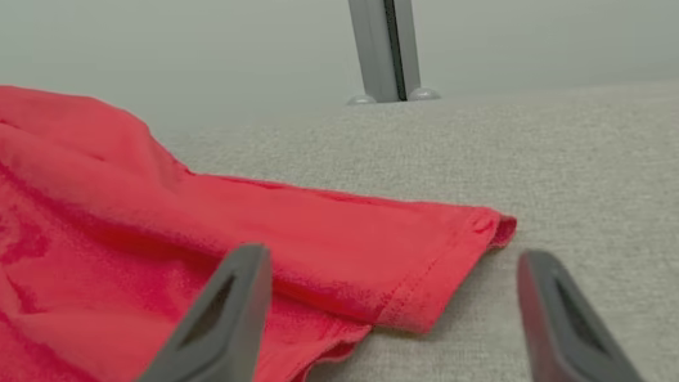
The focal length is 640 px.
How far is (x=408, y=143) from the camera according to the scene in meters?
0.346

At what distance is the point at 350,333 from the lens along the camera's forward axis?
8.28 inches

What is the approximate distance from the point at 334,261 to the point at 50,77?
26.39 inches

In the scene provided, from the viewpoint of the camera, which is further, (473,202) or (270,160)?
(270,160)

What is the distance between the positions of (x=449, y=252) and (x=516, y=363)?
0.152 feet

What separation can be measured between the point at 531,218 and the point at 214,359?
0.670ft

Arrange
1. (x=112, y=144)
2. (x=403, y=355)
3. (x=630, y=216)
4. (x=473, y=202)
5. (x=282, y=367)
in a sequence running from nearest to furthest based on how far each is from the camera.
1. (x=282, y=367)
2. (x=403, y=355)
3. (x=630, y=216)
4. (x=473, y=202)
5. (x=112, y=144)

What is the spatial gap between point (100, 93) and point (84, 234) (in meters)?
0.549

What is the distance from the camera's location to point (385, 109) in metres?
0.398

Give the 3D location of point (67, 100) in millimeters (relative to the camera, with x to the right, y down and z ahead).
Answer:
(-143, -47, 350)

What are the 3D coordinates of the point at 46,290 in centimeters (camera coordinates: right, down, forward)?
(-11.7, 4.0, 26.3)

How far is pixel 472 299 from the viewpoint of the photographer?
224 millimetres

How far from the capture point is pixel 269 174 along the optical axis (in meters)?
0.337

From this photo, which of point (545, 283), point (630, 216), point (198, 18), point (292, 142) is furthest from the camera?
point (198, 18)

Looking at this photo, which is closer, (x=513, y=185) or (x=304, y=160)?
(x=513, y=185)

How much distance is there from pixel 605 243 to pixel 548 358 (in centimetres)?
17.1

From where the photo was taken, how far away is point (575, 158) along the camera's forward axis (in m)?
0.298

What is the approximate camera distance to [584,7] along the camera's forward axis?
615 mm

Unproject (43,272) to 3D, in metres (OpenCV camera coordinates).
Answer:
(-0.123, 0.034, 0.272)

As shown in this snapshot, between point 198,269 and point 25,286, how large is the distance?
74mm

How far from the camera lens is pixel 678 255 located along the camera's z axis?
22.5 cm

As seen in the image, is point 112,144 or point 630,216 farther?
point 112,144

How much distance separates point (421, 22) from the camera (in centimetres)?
66.3
